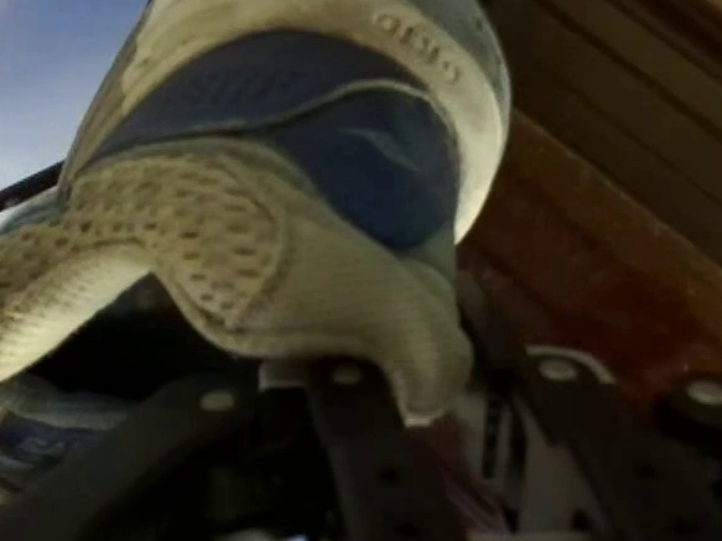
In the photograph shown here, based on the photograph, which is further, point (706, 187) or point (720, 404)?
point (706, 187)

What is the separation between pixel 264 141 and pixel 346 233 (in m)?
0.021

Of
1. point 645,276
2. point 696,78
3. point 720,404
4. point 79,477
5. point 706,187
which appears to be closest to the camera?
point 79,477

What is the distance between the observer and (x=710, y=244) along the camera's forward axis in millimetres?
673

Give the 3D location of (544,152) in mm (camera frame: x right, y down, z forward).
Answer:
(126, -83, 656)

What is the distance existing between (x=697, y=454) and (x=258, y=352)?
5.9 cm

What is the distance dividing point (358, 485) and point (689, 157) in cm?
79.4

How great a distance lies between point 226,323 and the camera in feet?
0.431

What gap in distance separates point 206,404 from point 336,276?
2.9 cm

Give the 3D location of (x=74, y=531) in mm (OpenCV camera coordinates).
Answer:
(-30, 27, 92)

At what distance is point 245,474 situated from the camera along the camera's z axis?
119 millimetres

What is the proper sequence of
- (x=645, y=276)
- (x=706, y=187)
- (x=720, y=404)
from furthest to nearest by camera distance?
(x=706, y=187) → (x=645, y=276) → (x=720, y=404)

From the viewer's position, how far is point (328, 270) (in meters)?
0.134

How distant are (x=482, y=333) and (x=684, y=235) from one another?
0.542 meters

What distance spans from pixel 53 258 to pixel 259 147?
38mm

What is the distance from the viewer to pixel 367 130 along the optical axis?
0.153m

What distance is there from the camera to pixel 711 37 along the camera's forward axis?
1.131 meters

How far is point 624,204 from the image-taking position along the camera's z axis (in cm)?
65.1

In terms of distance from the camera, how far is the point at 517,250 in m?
0.697

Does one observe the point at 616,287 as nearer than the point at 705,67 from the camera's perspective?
Yes

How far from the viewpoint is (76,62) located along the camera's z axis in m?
1.301

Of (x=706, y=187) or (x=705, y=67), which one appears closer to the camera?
(x=706, y=187)

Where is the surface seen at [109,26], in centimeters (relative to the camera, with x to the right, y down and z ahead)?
(-37.2, -36.3, 129.8)
